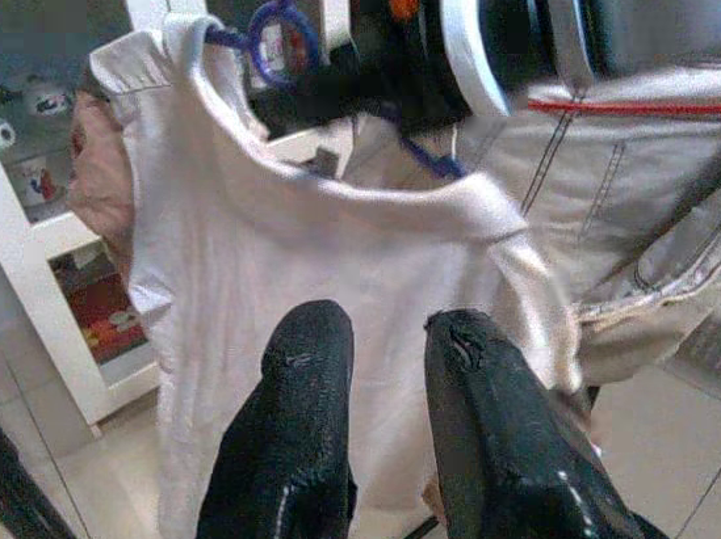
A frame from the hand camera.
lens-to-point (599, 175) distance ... 53.3 centimetres.
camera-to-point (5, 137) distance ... 78.6 centimetres.
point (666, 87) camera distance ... 48.1 centimetres.
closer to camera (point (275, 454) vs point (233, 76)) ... Point (275, 454).
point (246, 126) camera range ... 27.9 centimetres.
